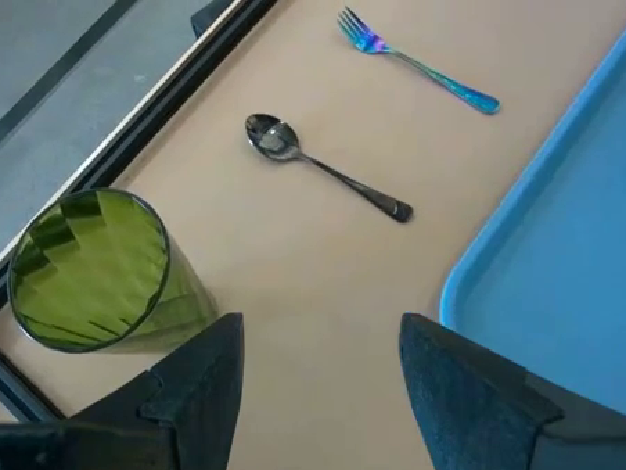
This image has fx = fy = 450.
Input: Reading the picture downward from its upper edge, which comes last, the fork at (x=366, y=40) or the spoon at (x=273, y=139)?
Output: The spoon
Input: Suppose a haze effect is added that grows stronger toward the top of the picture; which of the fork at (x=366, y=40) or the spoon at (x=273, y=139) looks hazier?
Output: The fork
